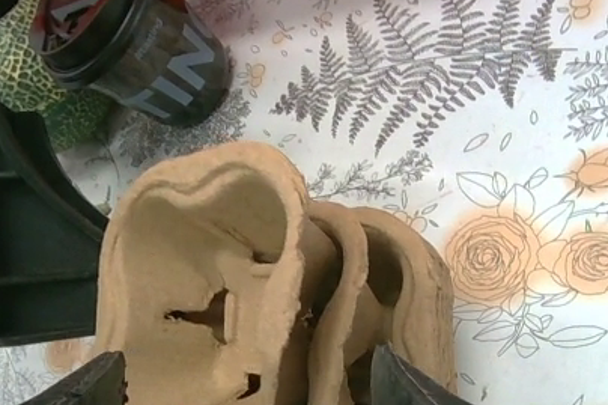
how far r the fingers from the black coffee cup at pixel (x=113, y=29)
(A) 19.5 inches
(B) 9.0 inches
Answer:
B
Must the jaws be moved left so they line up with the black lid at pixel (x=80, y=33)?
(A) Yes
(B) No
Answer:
A
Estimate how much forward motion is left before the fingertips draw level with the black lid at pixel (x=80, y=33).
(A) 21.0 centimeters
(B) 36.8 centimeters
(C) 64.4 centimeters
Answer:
A
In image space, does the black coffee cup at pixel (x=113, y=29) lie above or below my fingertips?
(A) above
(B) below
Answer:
A
